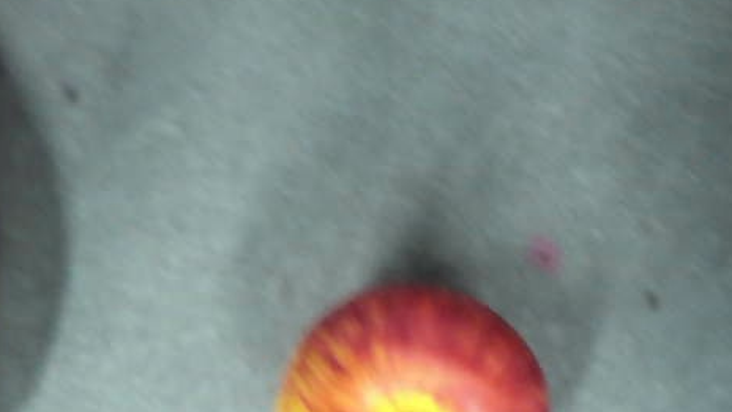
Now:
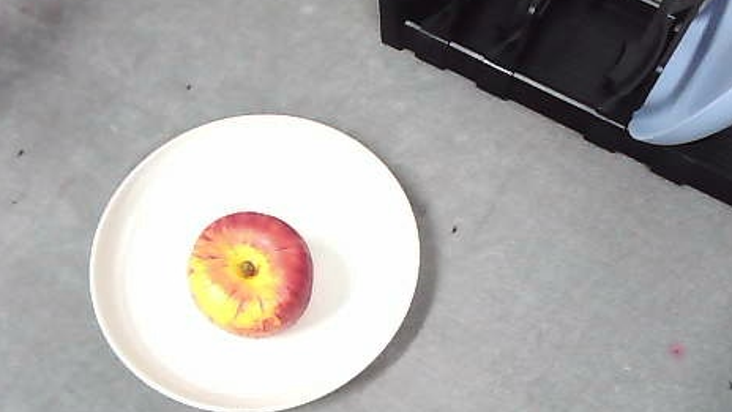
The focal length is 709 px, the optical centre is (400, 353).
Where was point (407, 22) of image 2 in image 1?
out of view
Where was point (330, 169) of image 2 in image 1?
out of view
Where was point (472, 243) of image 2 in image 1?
[114, 116]
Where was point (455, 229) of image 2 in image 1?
[71, 92]
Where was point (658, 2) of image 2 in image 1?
out of view
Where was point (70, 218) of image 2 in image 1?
out of view
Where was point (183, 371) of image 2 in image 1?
out of view
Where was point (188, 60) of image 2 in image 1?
out of view
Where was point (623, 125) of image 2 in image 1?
out of view
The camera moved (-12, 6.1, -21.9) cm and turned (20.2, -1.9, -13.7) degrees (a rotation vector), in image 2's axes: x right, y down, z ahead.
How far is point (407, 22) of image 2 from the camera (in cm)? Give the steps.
Match in image 1: out of view, so can't triangulate
Estimated depth ≈ 49.4 cm
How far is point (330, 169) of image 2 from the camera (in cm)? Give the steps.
Match in image 1: out of view, so can't triangulate
Estimated depth ≈ 47.5 cm
